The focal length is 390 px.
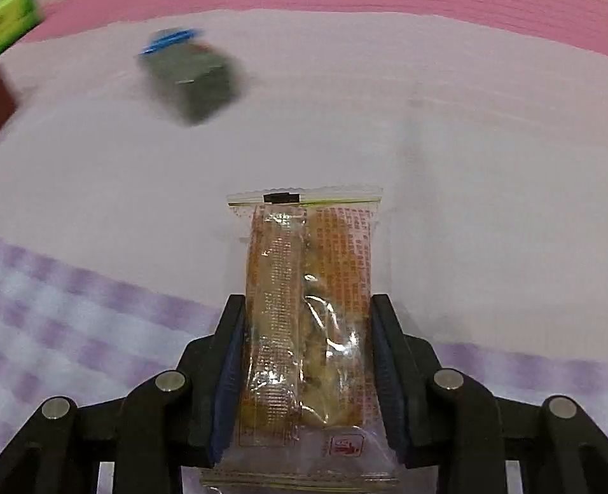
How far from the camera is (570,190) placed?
0.490 feet

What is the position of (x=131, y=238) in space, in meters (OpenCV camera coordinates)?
(-0.075, -0.003, 0.160)

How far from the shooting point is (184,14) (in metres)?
0.295

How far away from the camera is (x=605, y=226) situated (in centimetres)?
13.7

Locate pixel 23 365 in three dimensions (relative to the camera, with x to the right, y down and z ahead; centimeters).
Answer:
(-11.7, 5.3, 12.9)

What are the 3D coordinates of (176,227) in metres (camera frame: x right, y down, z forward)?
(-0.054, -0.008, 0.161)

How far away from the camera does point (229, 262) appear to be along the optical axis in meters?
0.149

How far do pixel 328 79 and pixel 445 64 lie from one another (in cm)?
7.4

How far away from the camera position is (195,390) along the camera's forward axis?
3.11 inches

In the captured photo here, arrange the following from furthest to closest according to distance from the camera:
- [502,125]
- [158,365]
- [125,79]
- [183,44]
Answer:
[125,79]
[183,44]
[502,125]
[158,365]

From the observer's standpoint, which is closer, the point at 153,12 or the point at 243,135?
the point at 243,135

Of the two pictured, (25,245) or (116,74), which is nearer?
(25,245)

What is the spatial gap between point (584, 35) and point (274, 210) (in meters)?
0.309

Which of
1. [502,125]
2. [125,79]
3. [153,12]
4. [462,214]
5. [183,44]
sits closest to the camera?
[462,214]

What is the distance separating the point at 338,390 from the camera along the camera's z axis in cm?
10.3

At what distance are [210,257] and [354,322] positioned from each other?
66 mm

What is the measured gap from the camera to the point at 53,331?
0.450ft

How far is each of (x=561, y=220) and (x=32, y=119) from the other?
1.107 ft

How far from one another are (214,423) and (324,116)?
0.521 ft

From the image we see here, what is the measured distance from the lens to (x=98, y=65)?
26.2 cm

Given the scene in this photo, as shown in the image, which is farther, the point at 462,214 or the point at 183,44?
the point at 183,44

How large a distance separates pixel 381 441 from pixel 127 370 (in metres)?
0.090

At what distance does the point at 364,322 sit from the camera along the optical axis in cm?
11.4
